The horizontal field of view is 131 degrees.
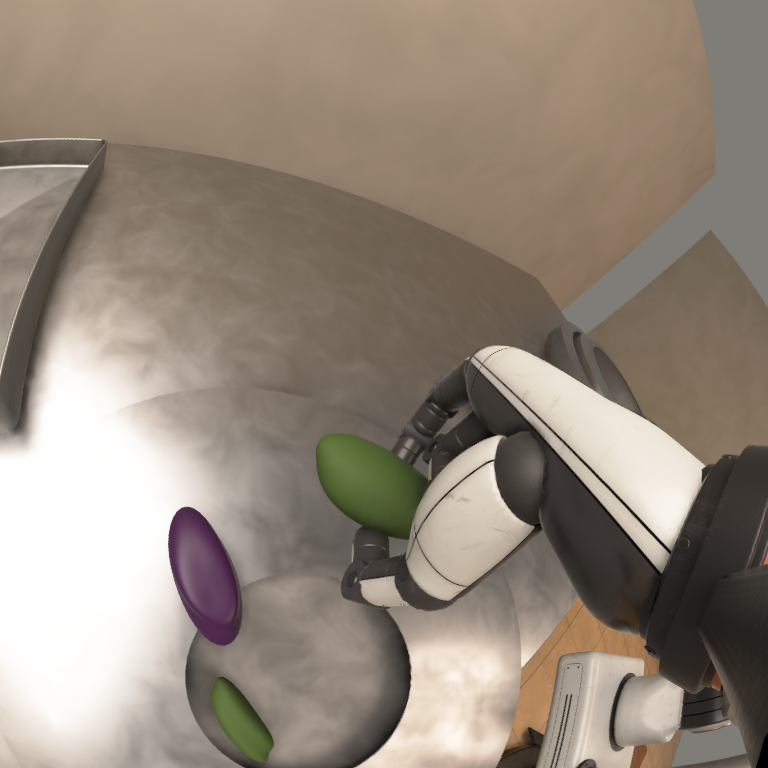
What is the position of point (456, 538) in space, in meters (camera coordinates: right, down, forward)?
(0.024, 0.050, 0.100)

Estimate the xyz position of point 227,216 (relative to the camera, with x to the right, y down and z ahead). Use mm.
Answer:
(-262, -280, 472)

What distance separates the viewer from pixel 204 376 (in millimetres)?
318

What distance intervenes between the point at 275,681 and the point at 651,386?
4177mm

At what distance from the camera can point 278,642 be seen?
0.701 ft

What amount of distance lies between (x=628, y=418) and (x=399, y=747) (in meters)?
0.34

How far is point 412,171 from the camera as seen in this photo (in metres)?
0.94

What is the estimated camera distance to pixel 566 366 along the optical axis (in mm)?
818

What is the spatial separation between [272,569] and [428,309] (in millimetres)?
547

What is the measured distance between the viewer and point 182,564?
0.560 ft

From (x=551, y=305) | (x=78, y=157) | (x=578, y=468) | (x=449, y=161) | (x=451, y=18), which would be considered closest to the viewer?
(x=578, y=468)

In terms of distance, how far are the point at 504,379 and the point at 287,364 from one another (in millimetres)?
310

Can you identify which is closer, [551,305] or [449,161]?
[449,161]

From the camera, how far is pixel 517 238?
1418 mm

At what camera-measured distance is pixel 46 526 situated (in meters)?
0.14

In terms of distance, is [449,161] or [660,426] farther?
[660,426]

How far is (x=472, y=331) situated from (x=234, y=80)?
832 millimetres

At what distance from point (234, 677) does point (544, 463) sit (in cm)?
28.1

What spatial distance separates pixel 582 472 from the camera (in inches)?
2.92

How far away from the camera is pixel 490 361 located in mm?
144

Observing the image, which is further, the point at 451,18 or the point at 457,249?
the point at 457,249

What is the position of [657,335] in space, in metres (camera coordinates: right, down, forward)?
(3.079, -0.546, 2.880)

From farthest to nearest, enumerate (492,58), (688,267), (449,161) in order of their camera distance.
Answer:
(688,267) > (449,161) > (492,58)
